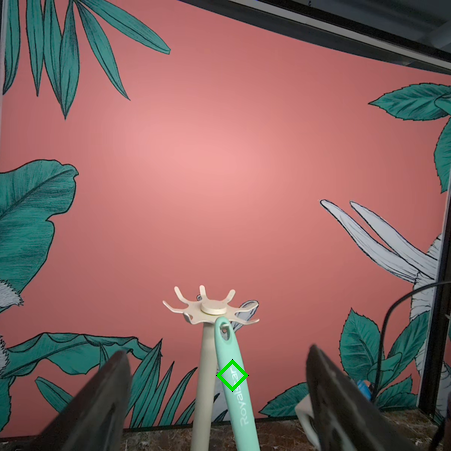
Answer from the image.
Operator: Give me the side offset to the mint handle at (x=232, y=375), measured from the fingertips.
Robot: 1.3 cm to the right
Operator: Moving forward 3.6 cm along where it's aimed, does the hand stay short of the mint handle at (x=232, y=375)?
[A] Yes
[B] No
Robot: A
